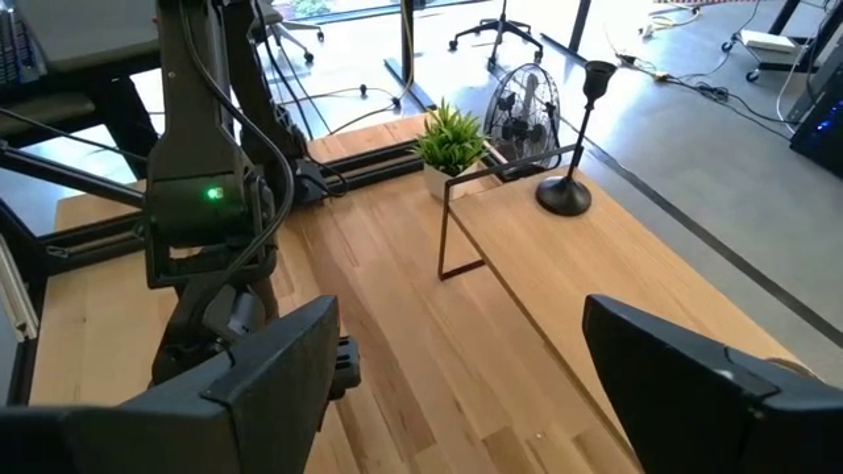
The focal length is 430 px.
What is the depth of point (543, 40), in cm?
348.9
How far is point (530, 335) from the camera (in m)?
0.57
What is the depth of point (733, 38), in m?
3.39
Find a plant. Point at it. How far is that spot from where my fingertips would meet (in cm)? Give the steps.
Where the fingertips would meet: at (471, 309), depth ≈ 10.9 cm
Plant: at (449, 149), depth ≈ 66.2 cm
Ahead = object depth − fingertip depth = 66.2 − 10.9 = 55.3 cm
Right of the fingertips ≈ 2.1 cm
Down from the fingertips ≈ -15.4 cm
Distance = √(ahead² + right² + down²) = √(55.3² + 2.1² + (-15.4)²) = 57.4 cm
